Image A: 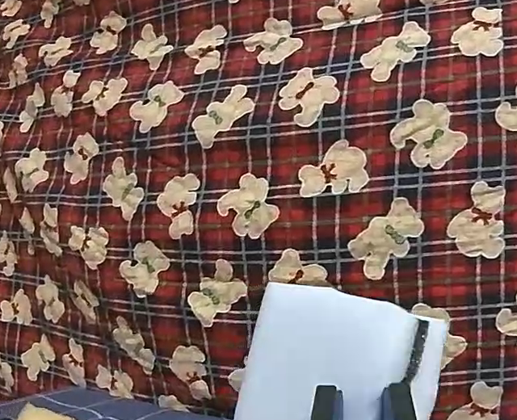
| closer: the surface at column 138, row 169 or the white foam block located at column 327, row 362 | The white foam block located at column 327, row 362. |
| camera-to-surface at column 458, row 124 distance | 46.3 centimetres. |
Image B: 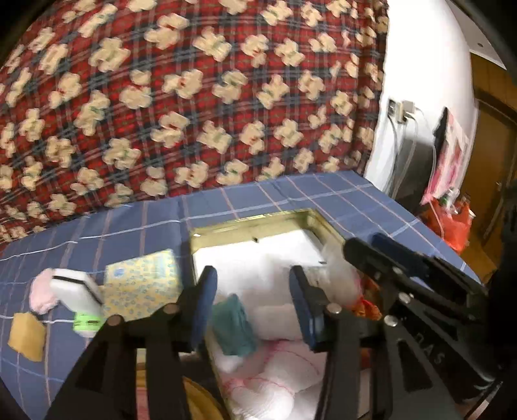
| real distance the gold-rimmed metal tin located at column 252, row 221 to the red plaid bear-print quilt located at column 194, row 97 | 26.4 centimetres. |
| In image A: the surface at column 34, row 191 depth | 71.1 centimetres. |
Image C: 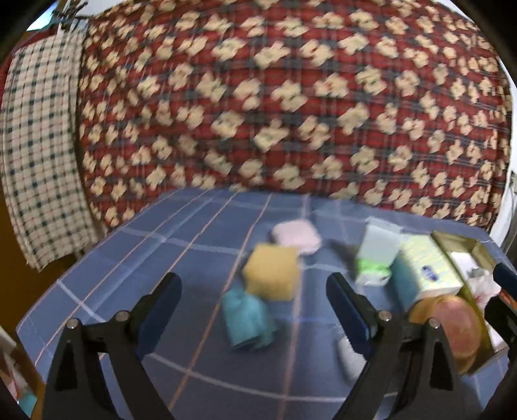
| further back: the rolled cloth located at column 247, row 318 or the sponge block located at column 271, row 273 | The sponge block. |
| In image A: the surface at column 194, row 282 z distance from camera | 58.0 centimetres. |
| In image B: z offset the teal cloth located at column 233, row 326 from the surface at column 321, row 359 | 5.0 centimetres. |
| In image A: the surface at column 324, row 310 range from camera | 13.7 centimetres. |
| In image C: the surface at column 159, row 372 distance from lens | 12.9 centimetres. |
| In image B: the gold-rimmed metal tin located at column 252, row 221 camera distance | 28.5 centimetres. |
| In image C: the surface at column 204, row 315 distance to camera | 19.8 centimetres. |
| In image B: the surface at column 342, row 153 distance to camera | 55.6 centimetres. |
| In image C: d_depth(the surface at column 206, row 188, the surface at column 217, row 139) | 9.3 centimetres. |
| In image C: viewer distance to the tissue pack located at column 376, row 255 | 23.0 centimetres. |
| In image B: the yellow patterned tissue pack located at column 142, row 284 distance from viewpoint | 17.3 centimetres. |
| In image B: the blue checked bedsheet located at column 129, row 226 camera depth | 32.8 centimetres. |
